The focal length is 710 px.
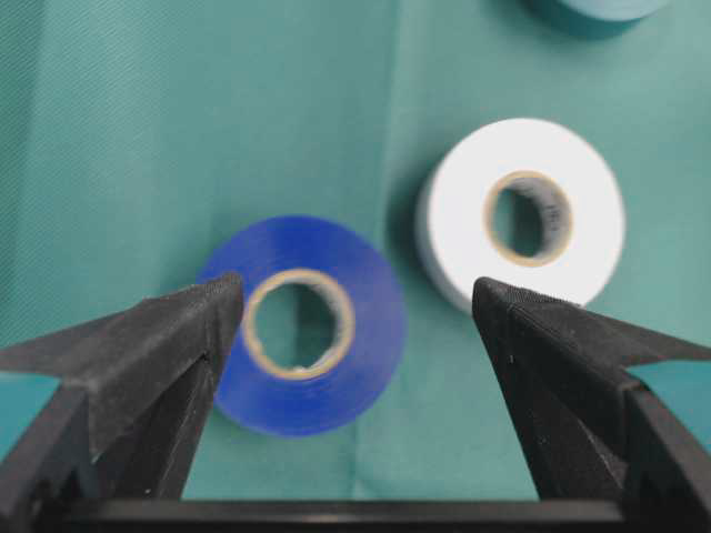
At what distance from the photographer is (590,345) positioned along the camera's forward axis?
0.108 meters

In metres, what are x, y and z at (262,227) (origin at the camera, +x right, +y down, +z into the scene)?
(-0.026, -0.011, 0.229)

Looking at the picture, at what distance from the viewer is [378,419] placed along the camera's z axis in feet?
0.815

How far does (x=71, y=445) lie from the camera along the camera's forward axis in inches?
3.62

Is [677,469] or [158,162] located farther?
[158,162]

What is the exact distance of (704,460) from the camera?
0.265 feet

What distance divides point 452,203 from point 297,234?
57mm

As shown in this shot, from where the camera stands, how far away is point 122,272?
236 millimetres

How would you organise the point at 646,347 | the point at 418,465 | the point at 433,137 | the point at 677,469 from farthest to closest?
1. the point at 433,137
2. the point at 418,465
3. the point at 646,347
4. the point at 677,469

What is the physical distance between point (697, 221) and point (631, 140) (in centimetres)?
4.3

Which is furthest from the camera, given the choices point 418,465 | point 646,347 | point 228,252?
point 418,465

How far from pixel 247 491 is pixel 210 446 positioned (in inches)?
0.76

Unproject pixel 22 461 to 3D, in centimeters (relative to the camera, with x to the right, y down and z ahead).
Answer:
(-3.9, 2.4, 8.6)

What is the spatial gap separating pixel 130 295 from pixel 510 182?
0.139 m

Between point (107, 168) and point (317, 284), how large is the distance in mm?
82

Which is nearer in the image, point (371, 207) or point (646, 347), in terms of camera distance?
point (646, 347)

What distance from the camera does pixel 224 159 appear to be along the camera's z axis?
0.823 ft

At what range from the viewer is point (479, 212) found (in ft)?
0.816

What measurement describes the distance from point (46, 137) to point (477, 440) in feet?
0.602

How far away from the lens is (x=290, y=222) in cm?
23.2

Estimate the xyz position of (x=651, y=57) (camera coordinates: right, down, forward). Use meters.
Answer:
(0.130, -0.087, 0.297)

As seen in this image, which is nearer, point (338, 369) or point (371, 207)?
point (338, 369)

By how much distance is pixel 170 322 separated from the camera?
0.125 metres
